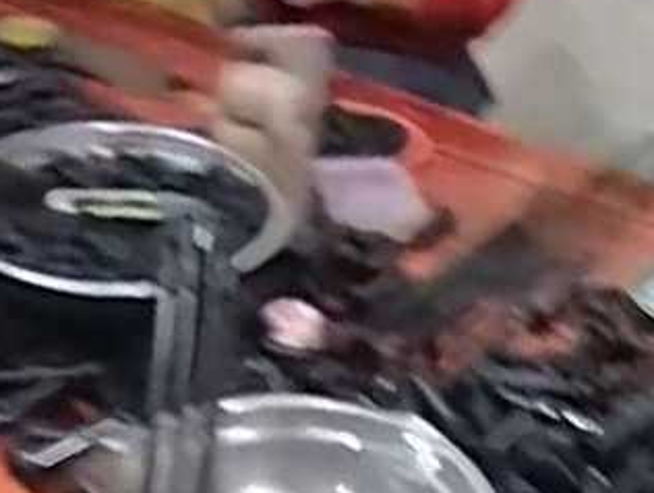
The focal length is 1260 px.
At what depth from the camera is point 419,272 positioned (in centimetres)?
101.2

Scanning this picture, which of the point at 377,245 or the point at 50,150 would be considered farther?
the point at 377,245

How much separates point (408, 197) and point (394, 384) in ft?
1.161

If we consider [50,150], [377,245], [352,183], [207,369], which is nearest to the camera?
[207,369]

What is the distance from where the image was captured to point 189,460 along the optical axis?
2.421ft

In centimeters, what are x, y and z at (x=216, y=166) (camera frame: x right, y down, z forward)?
(-8.3, -6.0, 96.4)

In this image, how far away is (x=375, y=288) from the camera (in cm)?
97.9

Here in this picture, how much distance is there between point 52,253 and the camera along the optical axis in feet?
2.816

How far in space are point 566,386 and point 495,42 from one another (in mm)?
1544

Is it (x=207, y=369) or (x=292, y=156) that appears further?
(x=292, y=156)

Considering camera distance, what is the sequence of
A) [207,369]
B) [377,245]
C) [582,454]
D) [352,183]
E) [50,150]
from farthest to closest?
[352,183] → [377,245] → [50,150] → [207,369] → [582,454]

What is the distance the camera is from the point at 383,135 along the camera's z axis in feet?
4.157

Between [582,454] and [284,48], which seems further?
[284,48]

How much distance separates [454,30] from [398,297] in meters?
0.785

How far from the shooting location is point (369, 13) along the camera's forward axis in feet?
5.177

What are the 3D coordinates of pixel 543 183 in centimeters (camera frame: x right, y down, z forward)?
(20.1, -5.8, 116.2)

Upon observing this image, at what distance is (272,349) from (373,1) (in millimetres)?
814

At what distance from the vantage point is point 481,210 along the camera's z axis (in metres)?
1.139

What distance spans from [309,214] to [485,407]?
0.263 metres

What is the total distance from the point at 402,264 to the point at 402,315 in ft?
0.217

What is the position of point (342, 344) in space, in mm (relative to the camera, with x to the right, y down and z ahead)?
(11, 68, 881)

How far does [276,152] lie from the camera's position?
0.930 metres

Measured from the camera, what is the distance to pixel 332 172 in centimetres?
113.3
